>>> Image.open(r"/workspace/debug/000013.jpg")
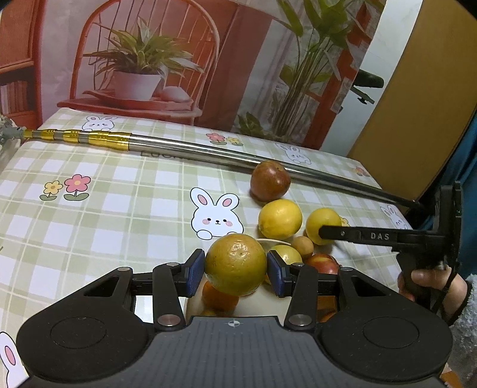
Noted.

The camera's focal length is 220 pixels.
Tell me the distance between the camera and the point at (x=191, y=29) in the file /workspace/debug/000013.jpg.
45.0 cm
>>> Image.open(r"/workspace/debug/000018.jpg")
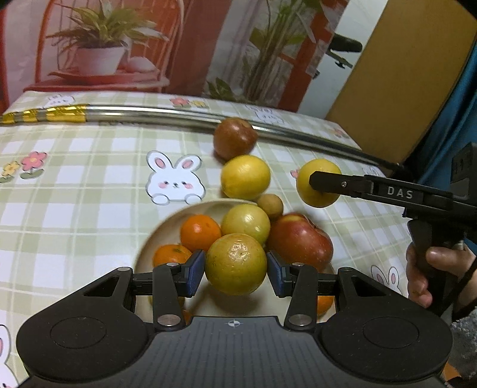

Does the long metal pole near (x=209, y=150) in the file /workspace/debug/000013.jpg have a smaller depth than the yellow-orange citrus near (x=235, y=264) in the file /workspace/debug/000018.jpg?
no
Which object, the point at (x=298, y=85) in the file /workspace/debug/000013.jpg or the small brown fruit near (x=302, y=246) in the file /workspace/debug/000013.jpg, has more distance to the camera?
the point at (x=298, y=85) in the file /workspace/debug/000013.jpg
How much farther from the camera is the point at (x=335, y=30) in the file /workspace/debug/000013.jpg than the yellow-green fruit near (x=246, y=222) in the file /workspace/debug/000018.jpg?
30.8 cm
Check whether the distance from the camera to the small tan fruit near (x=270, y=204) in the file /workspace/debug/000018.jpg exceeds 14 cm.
yes
